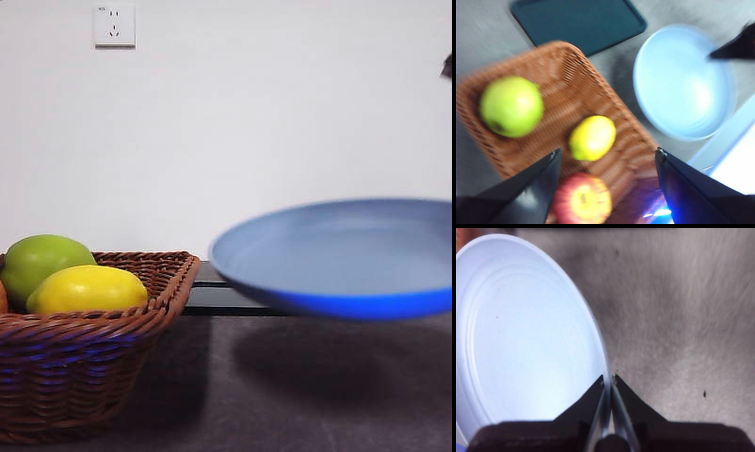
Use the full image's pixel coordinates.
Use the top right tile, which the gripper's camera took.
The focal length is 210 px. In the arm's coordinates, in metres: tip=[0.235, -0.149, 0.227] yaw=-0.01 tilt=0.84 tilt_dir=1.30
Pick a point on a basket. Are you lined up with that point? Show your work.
Basket: pixel (564, 70)
Going straight down, the gripper lands at: (577, 183)
Error right in the image ≈ -0.028 m
Error up in the image ≈ 0.194 m
Image right, in the arm's axes = (cos(yaw), sin(yaw)) = (cos(-0.01), sin(-0.01)) = (1.000, -0.010)
Image up, in the arm's axes = (-sin(yaw), cos(yaw)) = (0.010, 1.000)
Move = error right × image right + error up × image up = -0.028 × (1.000, -0.010) + 0.194 × (0.010, 1.000) = (-0.026, 0.194) m
New position = tip + move = (0.235, -0.149) + (-0.026, 0.194) = (0.209, 0.045) m
Length of the move = √((-0.026)² + 0.194²) = 0.196 m
Lined up (within 0.02 m)? 0.196 ≥ 0.02, so no
